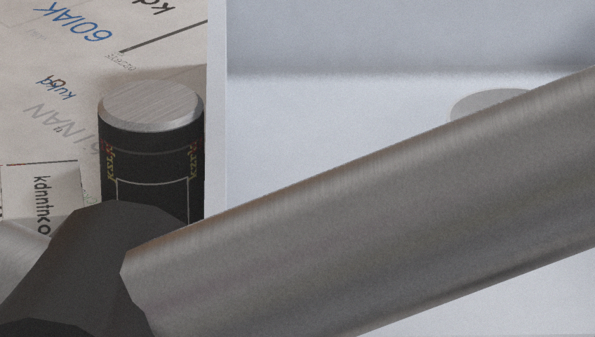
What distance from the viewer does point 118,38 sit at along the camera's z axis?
1.800m

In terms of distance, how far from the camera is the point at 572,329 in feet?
4.627

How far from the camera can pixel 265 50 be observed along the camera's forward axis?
174.1cm

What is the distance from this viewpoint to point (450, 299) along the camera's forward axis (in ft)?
3.036

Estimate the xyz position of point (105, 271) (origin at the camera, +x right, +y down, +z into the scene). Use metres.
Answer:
(-0.086, 0.046, 0.938)

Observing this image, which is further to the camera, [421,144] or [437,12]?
[437,12]

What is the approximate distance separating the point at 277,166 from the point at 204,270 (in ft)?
2.234

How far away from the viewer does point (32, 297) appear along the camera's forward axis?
0.925 meters

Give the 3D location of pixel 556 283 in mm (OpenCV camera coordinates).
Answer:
(180, 80, 1460)

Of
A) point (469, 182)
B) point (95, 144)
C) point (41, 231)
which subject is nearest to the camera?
point (469, 182)

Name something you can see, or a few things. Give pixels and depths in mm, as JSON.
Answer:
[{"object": "can", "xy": [154, 147], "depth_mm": 1439}]

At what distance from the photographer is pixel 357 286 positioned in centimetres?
90.8

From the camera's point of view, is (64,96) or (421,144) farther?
(64,96)

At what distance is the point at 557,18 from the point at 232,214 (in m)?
0.845

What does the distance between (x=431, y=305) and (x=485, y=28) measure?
83.5 centimetres

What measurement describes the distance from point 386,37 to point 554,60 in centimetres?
14.2

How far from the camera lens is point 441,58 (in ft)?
5.740

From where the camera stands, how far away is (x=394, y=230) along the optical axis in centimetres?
90.0
